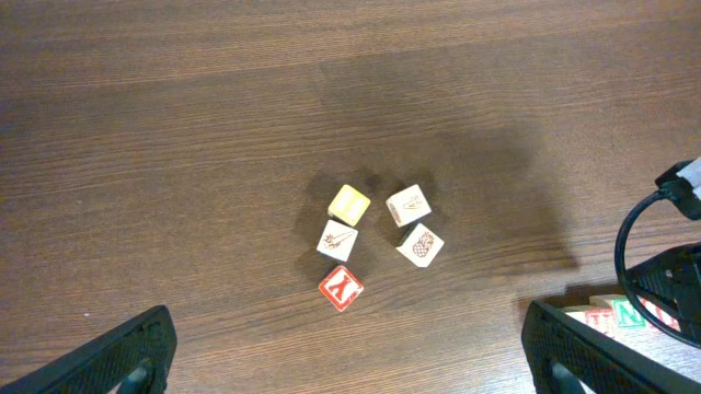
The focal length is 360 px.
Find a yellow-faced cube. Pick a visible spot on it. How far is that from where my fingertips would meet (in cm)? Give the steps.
Where the fingertips would meet: at (348, 323), depth ≈ 9.5 cm
Yellow-faced cube: at (348, 206), depth ≈ 33.7 cm
Ahead = object depth - fingertip depth = 33.7 - 9.5 = 24.2 cm
Right of the fingertips ≈ -0.2 cm
Down from the fingertips ≈ -2.6 cm
Total distance = √(ahead² + right² + down²) = √(24.2² + (-0.2)² + (-2.6)²) = 24.3 cm
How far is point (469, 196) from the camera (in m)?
0.38
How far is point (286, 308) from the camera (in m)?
0.34
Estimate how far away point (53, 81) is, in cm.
36.9
